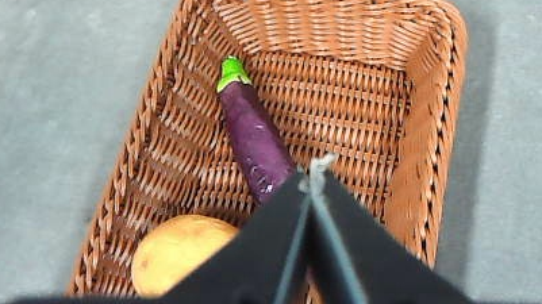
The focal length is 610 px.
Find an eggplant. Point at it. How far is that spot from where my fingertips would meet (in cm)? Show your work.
Where the fingertips would meet: at (318, 181), depth: about 13.4 cm
Eggplant: at (252, 134), depth: about 37.9 cm
Forward = object depth - fingertip depth = 37.9 - 13.4 = 24.5 cm
Right of the fingertips: about -4.2 cm
Down from the fingertips: about 1.8 cm
Distance = sqrt(forward^2 + right^2 + down^2) = sqrt(24.5^2 + (-4.2)^2 + 1.8^2) = 24.9 cm
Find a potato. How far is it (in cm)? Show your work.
Position in the image: (180, 250)
Edge pixels: (133, 282), (213, 218)
Size in pixels = sqrt((213 - 133)^2 + (282 - 218)^2) = 102 px
Real size: about 5.6 cm
Distance from the camera = focal length * real size / size in pixels = 610 * 5.6 / 102 = 33.5 cm
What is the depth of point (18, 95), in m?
0.47
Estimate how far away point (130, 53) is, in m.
0.48
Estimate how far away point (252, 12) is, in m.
0.43
